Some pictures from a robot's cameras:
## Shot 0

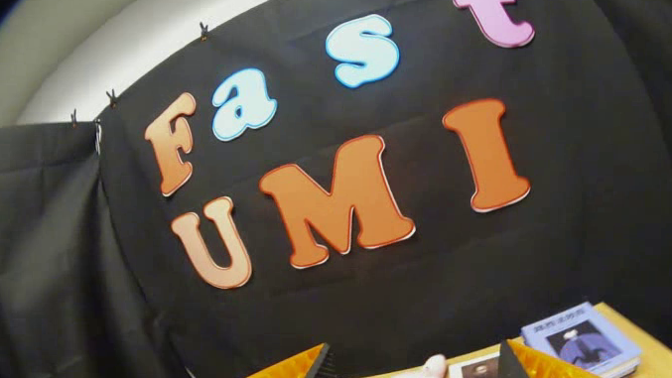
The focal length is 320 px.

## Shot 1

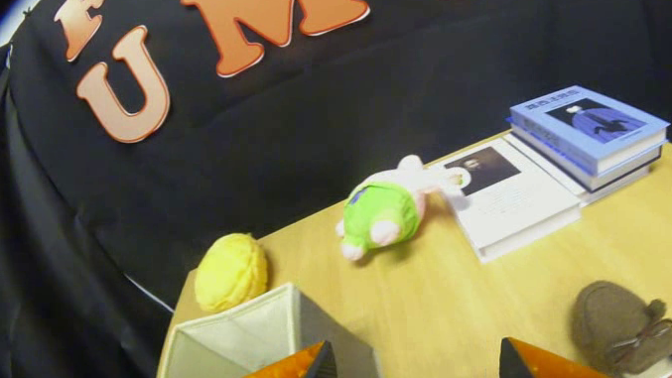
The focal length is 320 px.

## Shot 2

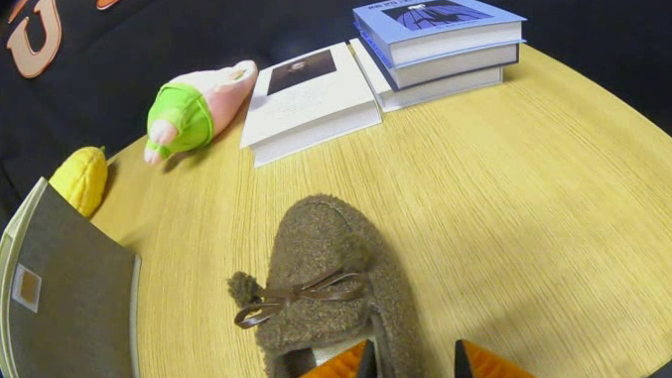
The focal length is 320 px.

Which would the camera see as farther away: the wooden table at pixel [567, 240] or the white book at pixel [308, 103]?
the white book

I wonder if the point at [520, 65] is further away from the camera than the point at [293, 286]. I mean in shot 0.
no

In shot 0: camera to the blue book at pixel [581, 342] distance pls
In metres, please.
0.383 meters

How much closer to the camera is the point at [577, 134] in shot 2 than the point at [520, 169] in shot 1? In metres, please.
0.213 meters

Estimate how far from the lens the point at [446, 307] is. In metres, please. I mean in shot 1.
0.355 meters

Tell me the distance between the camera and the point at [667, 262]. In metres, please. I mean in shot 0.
0.544 meters

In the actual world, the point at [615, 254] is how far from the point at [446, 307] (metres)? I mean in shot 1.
0.227 meters

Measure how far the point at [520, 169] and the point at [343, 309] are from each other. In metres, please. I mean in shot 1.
0.373 meters

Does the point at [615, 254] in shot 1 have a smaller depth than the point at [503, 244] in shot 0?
yes

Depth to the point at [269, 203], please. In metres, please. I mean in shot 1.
0.846 meters

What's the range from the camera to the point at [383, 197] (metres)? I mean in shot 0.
0.805 meters

